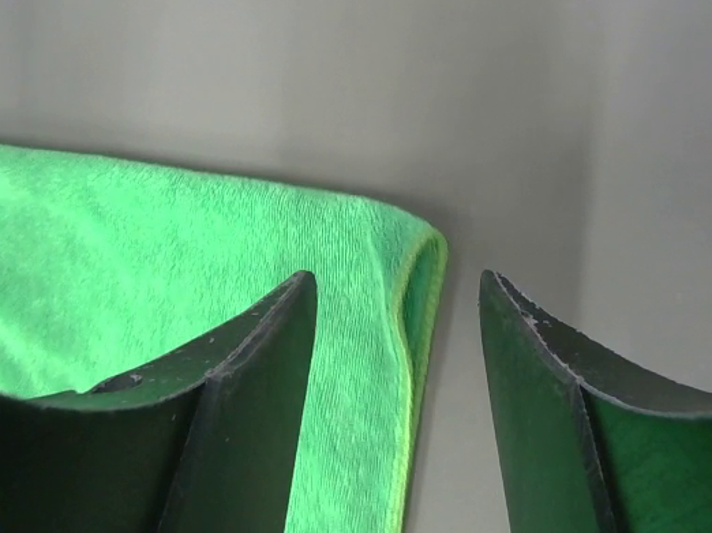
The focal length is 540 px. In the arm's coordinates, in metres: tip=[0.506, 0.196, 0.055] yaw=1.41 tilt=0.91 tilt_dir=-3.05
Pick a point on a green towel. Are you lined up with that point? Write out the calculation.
Green towel: pixel (108, 261)
Going straight down, the gripper lands at: (425, 271)
Gap right in the image ≈ -0.139 m
Gap up in the image ≈ -0.001 m
Image right, in the arm's axes = (cos(yaw), sin(yaw)) = (cos(1.41), sin(1.41)) = (0.160, 0.987)
Image up, in the arm's axes = (-sin(yaw), cos(yaw)) = (-0.987, 0.160)
Move = gap right × image right + gap up × image up = -0.139 × (0.160, 0.987) + (-0.001) × (-0.987, 0.160) = (-0.021, -0.137) m
Goal = tip + move = (0.506, 0.196) + (-0.021, -0.137) = (0.485, 0.059) m
Length of the move = √((-0.021)² + (-0.137)²) = 0.139 m
Lined up (within 0.02 m)? 0.139 ≥ 0.02, so no
